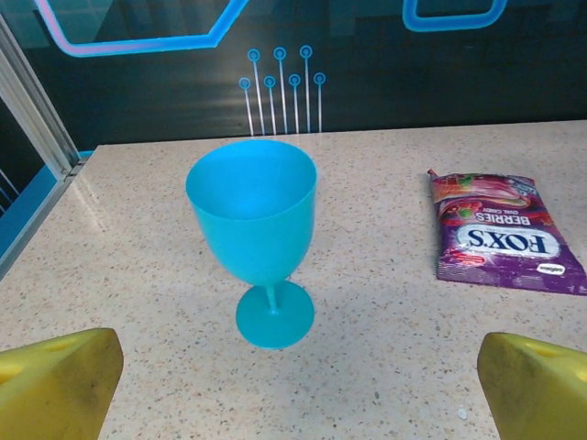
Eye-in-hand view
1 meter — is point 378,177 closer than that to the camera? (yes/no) yes
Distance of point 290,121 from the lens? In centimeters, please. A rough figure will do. around 57 centimeters
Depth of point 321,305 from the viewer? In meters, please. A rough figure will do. around 0.35 meters
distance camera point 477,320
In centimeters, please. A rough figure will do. around 32 centimeters
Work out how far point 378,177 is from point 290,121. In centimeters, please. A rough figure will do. around 18 centimeters
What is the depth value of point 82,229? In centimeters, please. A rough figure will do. around 45 centimeters
